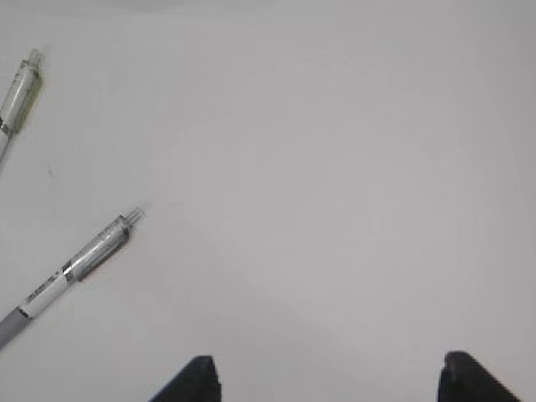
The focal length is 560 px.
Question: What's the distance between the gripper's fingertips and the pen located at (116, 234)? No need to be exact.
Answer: 289 mm.

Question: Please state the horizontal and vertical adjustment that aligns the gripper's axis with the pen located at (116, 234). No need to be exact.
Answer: Left 134 mm; down 69 mm.

